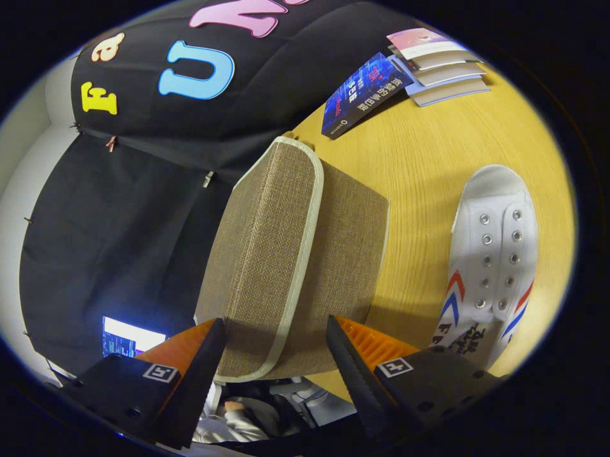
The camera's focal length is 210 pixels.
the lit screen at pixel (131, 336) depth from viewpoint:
0.585 meters
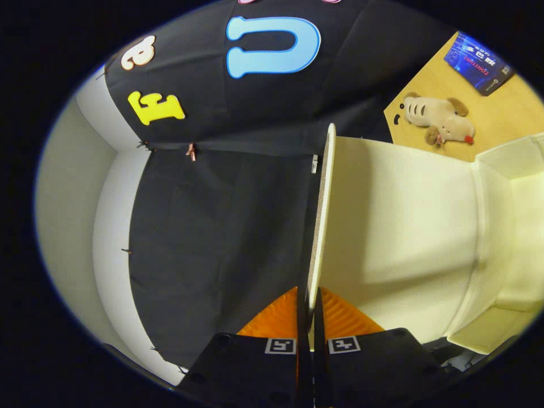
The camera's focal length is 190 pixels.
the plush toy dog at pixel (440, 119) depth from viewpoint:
0.243 meters
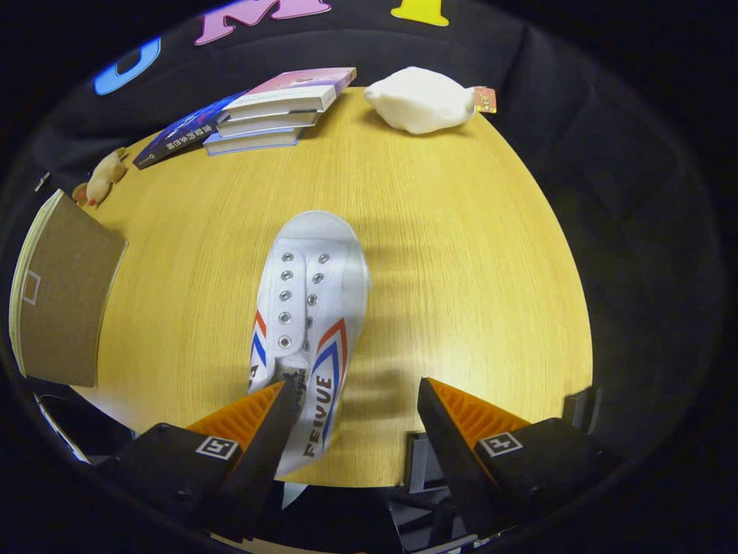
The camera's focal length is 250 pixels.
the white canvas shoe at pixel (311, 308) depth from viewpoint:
0.180 meters
